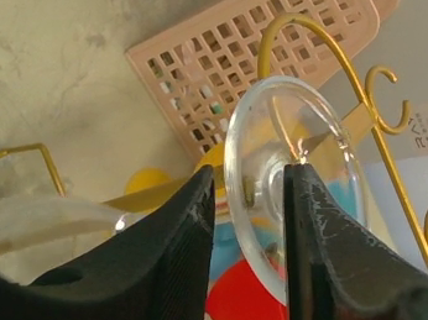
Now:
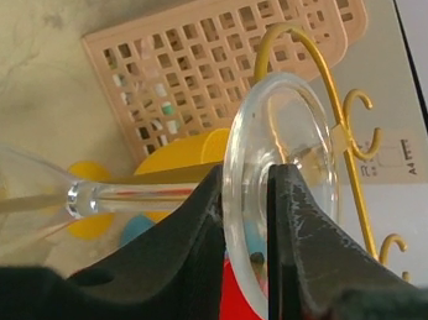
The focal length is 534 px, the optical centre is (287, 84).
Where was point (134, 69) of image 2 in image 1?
[178, 75]
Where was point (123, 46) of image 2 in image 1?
[164, 54]
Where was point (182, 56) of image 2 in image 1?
[221, 55]
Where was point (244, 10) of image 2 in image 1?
[273, 1]
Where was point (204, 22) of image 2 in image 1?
[237, 19]
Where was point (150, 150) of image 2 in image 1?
[205, 149]
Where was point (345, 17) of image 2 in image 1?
out of view
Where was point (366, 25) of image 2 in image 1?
out of view
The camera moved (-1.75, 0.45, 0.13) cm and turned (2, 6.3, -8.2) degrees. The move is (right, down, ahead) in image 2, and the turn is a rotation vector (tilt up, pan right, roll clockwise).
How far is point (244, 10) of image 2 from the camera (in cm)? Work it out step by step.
Match in image 1: (273, 1)
Lens distortion: small
Without the rotation = (273, 1) rotated by (-2, -6.3, 8.2) degrees = (225, 14)
Shift in x = 225 − 244 = -19 px
Pixels from centre = 225 − 287 = -62 px
Depth = (focal length × move right − pixels from centre × move ahead) ÷ shift = (534 × (-1.75) − (-62) × 0.13) ÷ (-19) = (-934.5 − (-8.06)) ÷ (-19) = -926.44 ÷ (-19) = 48.8 cm
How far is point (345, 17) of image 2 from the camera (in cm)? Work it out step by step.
Match in image 1: out of view, so can't triangulate
Depth ≈ 53.2 cm
